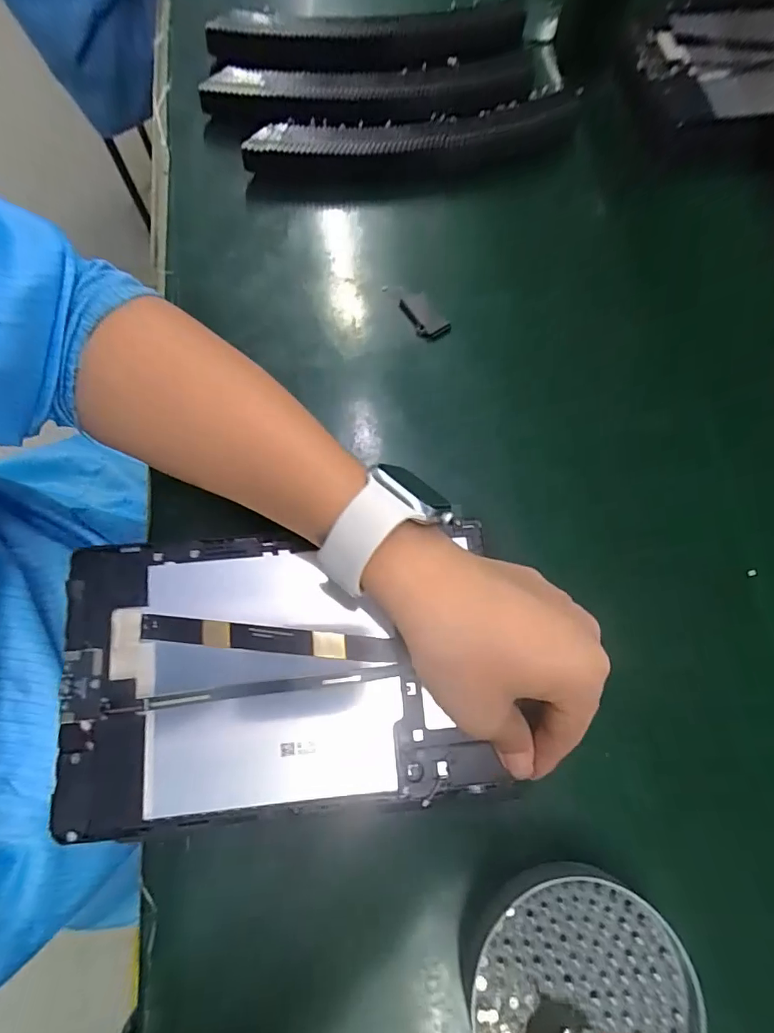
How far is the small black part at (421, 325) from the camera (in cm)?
35.7
